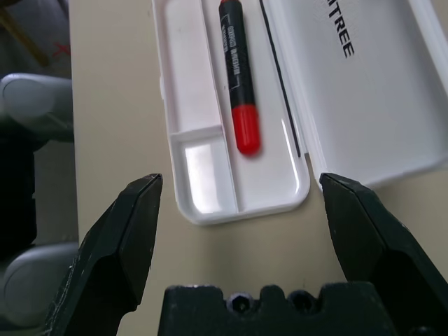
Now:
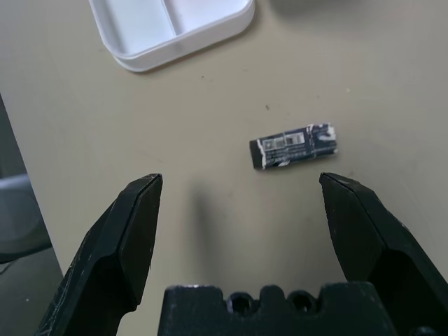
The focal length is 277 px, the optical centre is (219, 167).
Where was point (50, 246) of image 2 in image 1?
hidden
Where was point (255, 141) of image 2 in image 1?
hidden
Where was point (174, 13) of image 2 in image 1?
[237, 182]
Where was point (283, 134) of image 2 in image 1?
hidden
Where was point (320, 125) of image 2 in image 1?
hidden
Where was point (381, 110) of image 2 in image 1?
hidden
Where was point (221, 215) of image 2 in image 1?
out of view
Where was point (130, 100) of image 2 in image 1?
[185, 248]
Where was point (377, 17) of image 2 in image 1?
[412, 224]
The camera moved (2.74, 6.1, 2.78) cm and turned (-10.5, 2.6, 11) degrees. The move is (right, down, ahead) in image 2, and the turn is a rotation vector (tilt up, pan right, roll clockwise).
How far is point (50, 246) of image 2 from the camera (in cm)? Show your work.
Match in image 1: hidden, so can't triangulate
Depth by eye ≈ 31.1 cm
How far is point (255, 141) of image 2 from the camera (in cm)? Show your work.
Match in image 1: hidden, so can't triangulate
Depth by eye ≈ 13.7 cm
